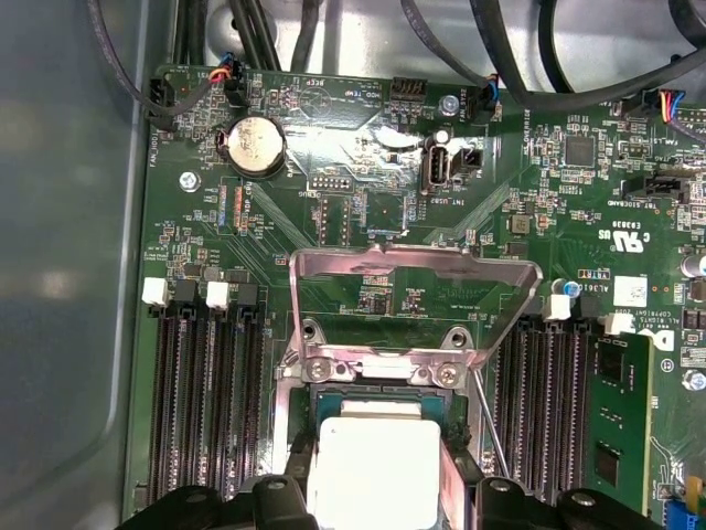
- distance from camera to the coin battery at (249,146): 15.7 cm
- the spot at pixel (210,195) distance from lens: 16.2 cm
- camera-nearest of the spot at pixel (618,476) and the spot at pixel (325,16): the spot at pixel (618,476)
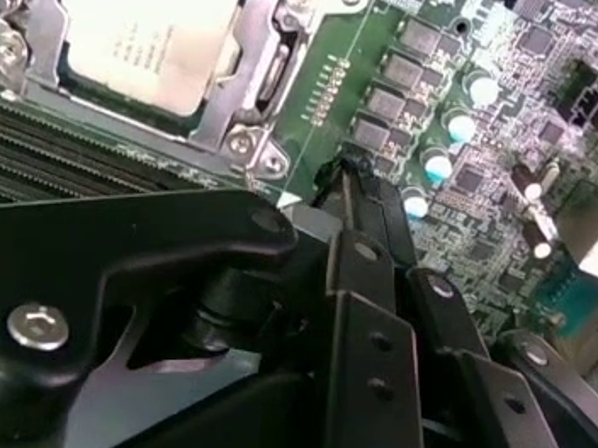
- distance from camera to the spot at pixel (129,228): 9.5 cm
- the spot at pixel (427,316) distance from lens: 11.5 cm
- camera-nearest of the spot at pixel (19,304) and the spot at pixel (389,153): the spot at pixel (19,304)
